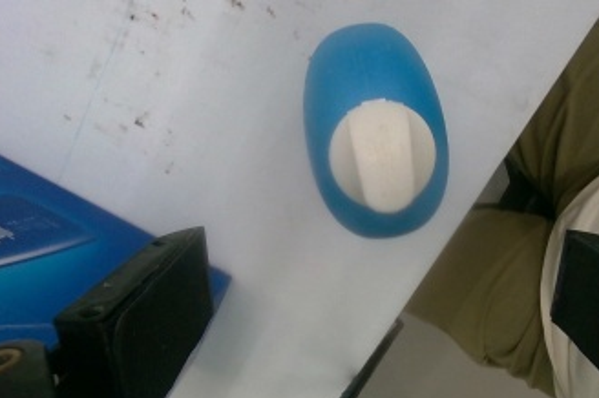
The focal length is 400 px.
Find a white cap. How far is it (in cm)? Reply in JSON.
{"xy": [382, 143], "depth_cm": 11.2}
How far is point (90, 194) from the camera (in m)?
0.321
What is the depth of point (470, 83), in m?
0.290
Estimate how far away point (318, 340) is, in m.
0.341
